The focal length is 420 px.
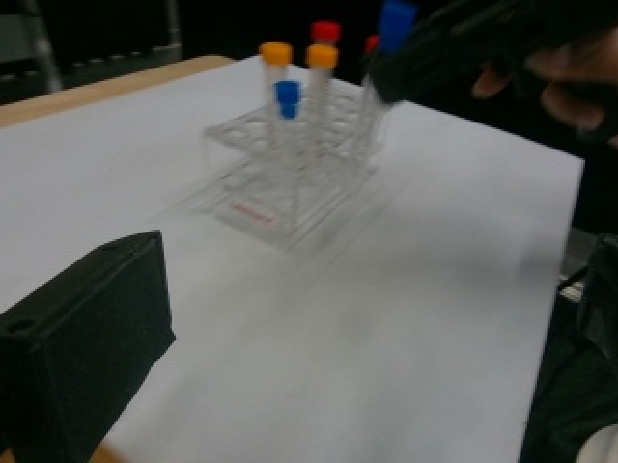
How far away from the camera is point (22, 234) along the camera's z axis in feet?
0.996

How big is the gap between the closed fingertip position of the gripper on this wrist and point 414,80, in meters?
0.128

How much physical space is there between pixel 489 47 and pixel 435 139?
1.056ft

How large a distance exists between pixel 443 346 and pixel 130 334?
0.218m

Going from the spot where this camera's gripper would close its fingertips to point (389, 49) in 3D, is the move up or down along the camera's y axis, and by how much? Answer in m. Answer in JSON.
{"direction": "up", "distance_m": 0.097}

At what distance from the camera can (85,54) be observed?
2.196 meters

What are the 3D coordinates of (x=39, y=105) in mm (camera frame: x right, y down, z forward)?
(-318, -150, 514)

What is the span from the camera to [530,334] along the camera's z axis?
263mm

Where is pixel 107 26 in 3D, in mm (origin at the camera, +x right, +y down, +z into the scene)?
(-1038, -1063, 2219)

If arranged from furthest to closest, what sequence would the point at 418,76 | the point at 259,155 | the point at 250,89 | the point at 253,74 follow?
1. the point at 253,74
2. the point at 250,89
3. the point at 259,155
4. the point at 418,76

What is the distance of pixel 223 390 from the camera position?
221 millimetres

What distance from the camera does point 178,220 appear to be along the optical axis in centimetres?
33.1

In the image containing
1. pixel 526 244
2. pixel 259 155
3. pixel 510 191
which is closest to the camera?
pixel 259 155

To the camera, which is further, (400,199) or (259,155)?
(400,199)

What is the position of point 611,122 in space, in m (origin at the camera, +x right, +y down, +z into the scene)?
(0.161, -0.058, 0.213)

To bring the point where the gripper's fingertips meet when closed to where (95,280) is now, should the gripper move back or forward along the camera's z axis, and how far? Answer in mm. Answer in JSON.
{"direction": "back", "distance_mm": 44}

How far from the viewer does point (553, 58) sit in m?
0.178

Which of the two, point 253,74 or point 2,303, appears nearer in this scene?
point 2,303

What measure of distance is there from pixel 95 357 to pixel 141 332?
0.041ft

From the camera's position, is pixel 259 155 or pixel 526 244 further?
pixel 526 244

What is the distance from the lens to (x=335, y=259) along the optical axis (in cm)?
31.1

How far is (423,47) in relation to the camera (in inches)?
7.61

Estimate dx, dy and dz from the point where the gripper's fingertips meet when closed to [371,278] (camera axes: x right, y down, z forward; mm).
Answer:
(29, 26, 185)

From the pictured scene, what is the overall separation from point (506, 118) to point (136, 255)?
91.8cm

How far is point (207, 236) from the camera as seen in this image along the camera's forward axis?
0.320 metres

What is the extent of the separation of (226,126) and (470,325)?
21.9 centimetres

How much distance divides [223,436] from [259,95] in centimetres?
44.5
